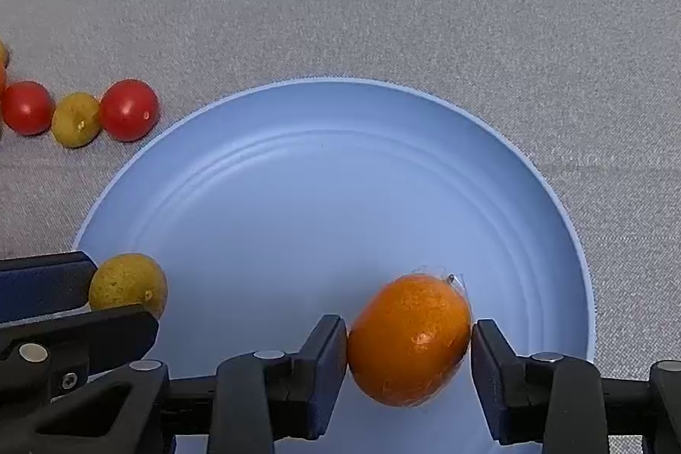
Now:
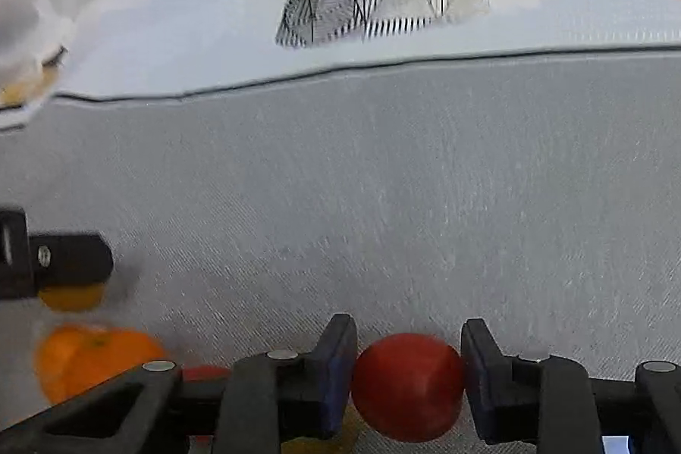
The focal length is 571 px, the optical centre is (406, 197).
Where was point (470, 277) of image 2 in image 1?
[201, 33]
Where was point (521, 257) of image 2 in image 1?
[237, 22]
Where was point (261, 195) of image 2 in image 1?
out of view
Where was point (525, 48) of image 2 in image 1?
out of view
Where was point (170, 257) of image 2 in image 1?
[28, 35]
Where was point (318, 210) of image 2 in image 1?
[123, 1]
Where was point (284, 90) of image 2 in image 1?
out of view
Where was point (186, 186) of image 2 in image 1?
out of view
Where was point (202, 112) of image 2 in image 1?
out of view
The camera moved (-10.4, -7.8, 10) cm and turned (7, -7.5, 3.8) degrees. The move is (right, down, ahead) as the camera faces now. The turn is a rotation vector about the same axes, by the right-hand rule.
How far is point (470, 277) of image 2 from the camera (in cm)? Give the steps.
Match in image 1: (201, 33)
Lens distortion: too large to triangulate
Estimated depth ≈ 21.6 cm
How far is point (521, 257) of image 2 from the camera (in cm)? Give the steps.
Match in image 1: (237, 22)
Lens distortion: too large to triangulate
Estimated depth ≈ 21.7 cm
